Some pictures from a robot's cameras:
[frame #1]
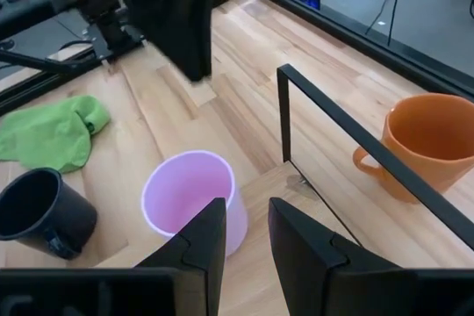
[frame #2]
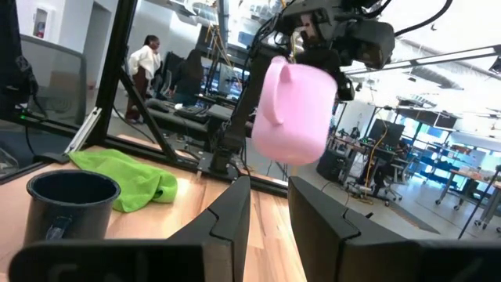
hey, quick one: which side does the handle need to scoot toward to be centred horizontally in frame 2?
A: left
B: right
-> B: right
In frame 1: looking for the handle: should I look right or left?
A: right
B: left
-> A: right
